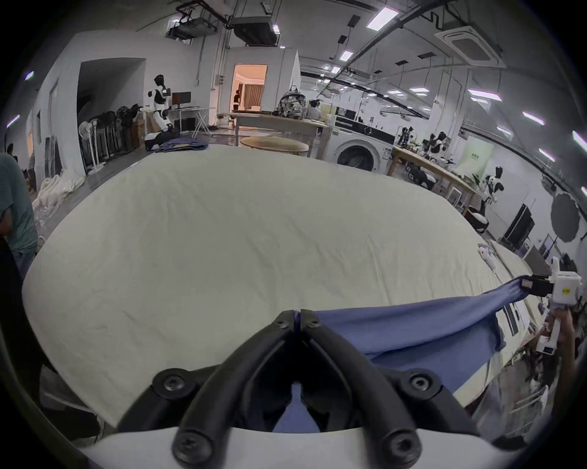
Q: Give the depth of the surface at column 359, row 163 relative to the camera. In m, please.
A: The estimated depth of the surface at column 359, row 163 from the camera is 1.45 metres.
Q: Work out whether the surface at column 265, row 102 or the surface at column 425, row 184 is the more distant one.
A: Between the surface at column 265, row 102 and the surface at column 425, row 184, the object deeper in the scene is the surface at column 265, row 102.
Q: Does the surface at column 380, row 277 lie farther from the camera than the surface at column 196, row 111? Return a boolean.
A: False
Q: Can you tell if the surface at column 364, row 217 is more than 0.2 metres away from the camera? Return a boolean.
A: True
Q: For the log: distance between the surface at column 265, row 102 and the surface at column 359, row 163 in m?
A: The straight-line distance between the surface at column 265, row 102 and the surface at column 359, row 163 is 5.30 metres.
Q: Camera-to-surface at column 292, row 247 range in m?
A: Along the camera's viewing axis, the surface at column 292, row 247 is 0.36 metres out.
